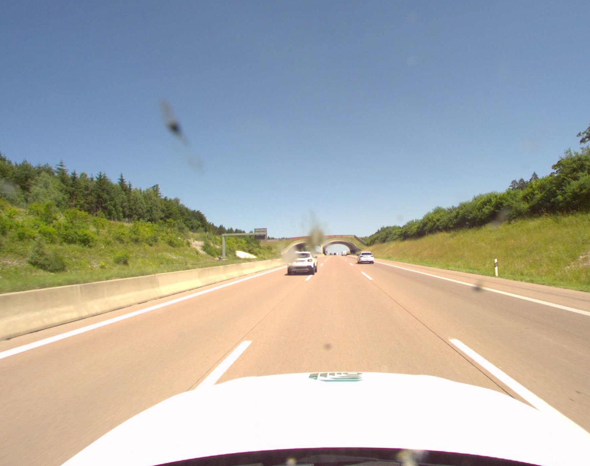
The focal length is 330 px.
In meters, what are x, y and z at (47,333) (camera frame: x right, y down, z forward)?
(-4.80, 1.98, 6.98)

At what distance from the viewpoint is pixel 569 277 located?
1438 cm

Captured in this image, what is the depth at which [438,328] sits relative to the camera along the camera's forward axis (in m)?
6.00

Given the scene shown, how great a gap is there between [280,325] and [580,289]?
1111 centimetres

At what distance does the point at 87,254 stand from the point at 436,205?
64636 mm

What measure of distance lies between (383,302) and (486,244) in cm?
2581

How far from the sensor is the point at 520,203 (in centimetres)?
3272

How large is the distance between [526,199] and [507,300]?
31562mm

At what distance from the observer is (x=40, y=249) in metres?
36.9

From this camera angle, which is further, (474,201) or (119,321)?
(474,201)

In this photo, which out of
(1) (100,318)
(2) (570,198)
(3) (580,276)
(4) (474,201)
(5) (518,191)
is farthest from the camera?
(4) (474,201)

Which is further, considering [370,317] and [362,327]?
[370,317]

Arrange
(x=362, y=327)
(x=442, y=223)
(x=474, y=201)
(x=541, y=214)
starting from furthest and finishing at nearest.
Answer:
(x=442, y=223) → (x=474, y=201) → (x=541, y=214) → (x=362, y=327)

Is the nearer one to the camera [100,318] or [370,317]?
[370,317]

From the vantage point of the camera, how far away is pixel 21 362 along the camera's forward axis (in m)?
5.10

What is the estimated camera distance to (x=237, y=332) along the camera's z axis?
6.35 m

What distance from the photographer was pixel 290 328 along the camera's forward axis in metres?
6.51

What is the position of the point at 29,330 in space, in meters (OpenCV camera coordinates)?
(-5.22, 1.94, 7.12)

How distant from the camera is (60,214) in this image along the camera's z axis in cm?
5534

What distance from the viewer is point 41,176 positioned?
2990 inches

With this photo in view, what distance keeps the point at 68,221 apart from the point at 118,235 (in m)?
7.21

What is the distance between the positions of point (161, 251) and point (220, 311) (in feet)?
208

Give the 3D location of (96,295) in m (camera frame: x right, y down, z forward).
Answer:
(-5.16, 1.64, 9.26)
